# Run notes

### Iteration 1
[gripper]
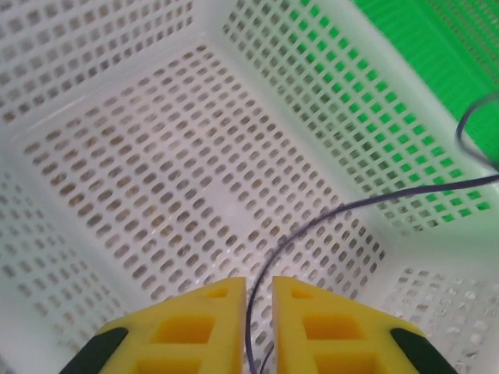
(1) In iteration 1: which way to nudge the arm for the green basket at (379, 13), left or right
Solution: Right

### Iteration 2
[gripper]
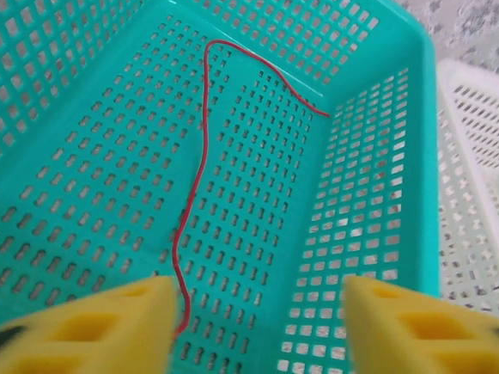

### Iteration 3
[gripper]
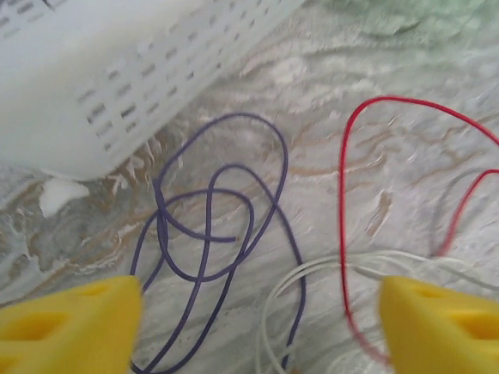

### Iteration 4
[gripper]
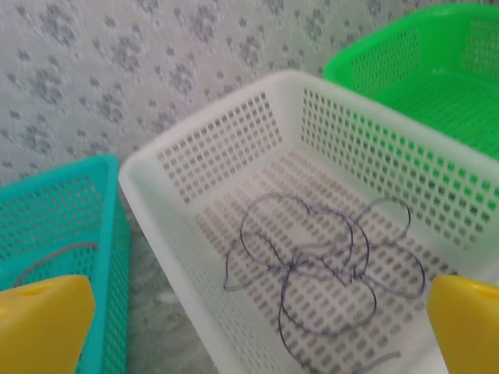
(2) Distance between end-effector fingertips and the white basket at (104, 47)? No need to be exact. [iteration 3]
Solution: ~7 cm
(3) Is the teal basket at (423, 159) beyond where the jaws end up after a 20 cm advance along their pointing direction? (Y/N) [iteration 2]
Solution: N
